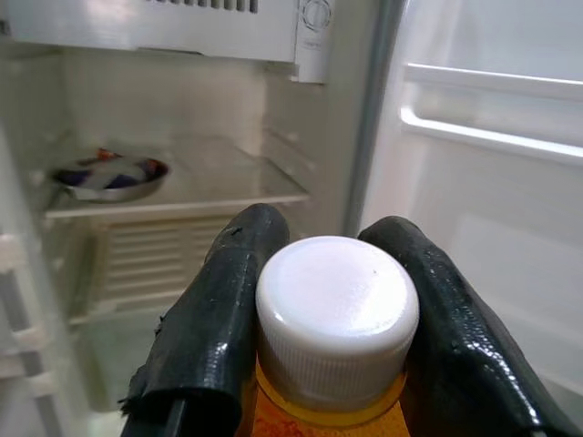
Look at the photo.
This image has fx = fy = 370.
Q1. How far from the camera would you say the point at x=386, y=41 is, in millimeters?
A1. 383 mm.

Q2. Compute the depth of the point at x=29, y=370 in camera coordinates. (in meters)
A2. 0.451 m.

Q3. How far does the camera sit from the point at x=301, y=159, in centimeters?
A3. 60.7 cm.

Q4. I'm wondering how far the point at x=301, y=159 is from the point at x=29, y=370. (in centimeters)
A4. 46.5 cm.

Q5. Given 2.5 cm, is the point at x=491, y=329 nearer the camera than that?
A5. No.

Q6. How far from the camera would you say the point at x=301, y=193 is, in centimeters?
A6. 60.8 cm.

